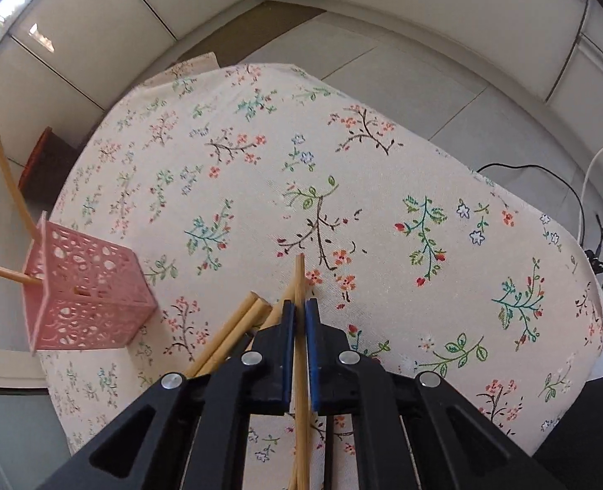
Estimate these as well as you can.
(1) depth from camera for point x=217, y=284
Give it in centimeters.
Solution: 17.0 centimeters
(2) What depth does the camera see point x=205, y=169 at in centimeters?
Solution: 19.9 centimeters
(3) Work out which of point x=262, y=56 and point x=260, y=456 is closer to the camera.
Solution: point x=260, y=456
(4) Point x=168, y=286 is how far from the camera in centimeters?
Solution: 18.3 centimeters
